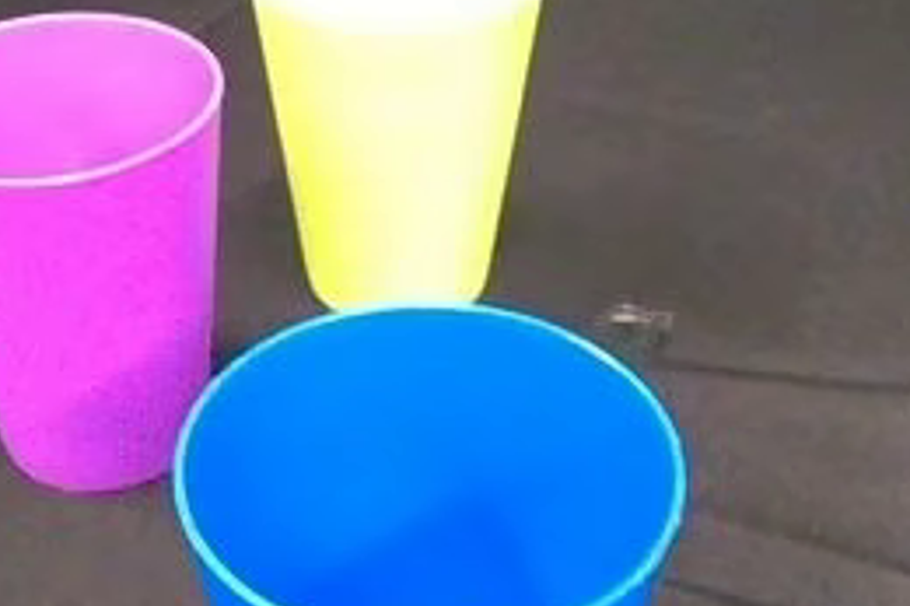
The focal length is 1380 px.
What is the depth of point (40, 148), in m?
0.287
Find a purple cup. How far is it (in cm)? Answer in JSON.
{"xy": [57, 264], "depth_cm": 23.7}
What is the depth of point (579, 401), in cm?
19.3
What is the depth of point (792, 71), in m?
0.420
